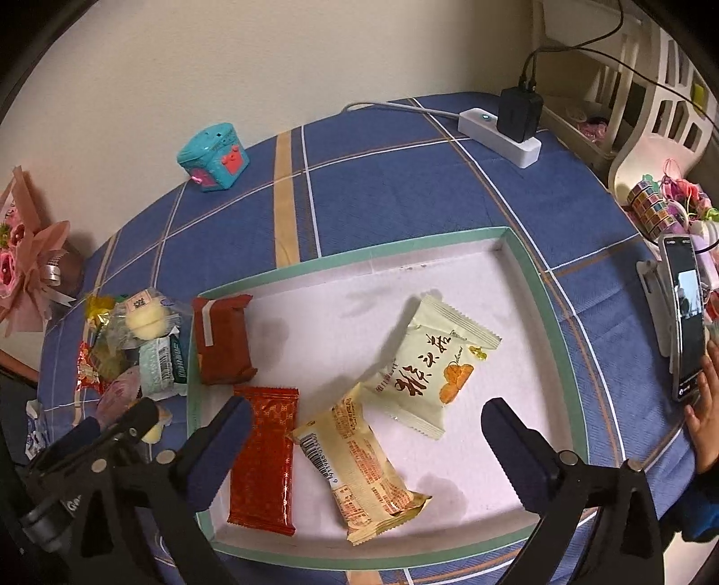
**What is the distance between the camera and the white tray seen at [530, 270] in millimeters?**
approx. 186 millimetres

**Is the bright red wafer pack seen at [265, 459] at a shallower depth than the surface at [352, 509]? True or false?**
false

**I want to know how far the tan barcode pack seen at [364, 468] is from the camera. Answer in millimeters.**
approx. 145 millimetres

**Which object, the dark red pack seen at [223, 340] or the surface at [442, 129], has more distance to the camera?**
the surface at [442, 129]

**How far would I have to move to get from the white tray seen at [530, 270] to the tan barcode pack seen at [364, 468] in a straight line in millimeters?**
approx. 184 millimetres

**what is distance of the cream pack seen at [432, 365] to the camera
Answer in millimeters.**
approx. 176 millimetres

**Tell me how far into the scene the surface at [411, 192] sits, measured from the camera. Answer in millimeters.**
approx. 269 millimetres

